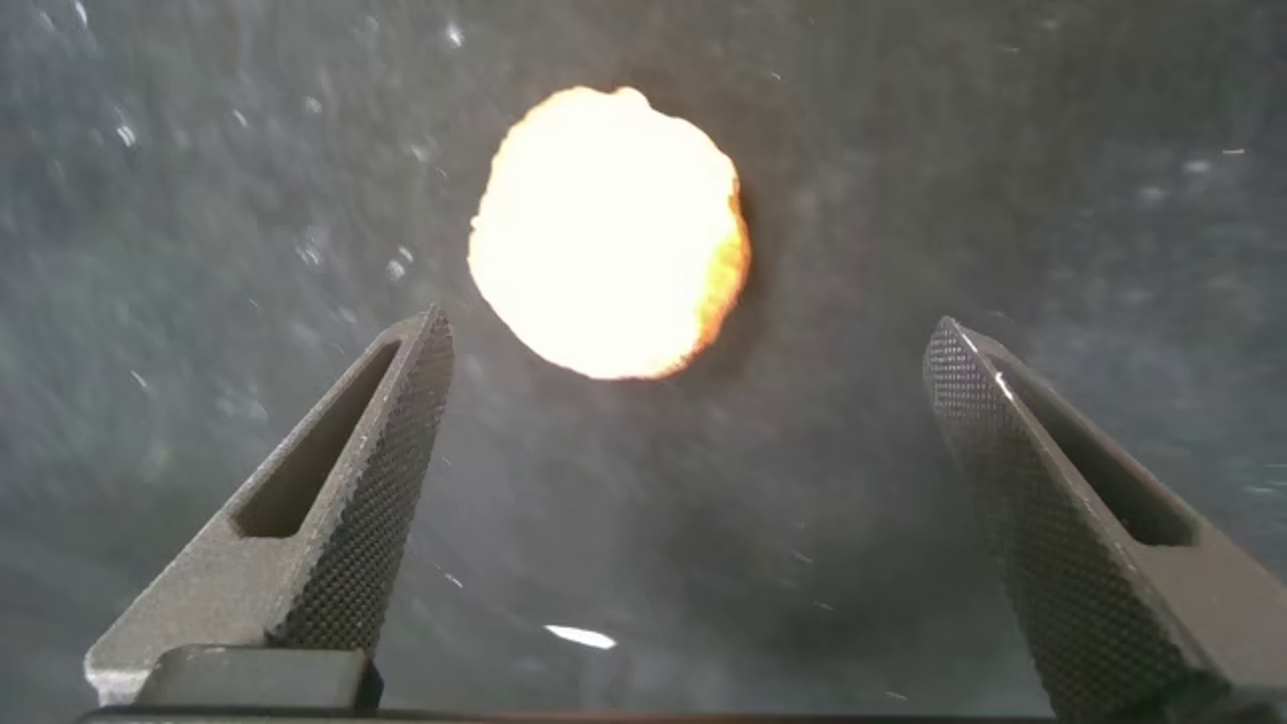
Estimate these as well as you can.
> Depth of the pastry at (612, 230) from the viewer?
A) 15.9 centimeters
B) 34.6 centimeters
A)
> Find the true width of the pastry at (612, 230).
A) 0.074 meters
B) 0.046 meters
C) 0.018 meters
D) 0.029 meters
A)
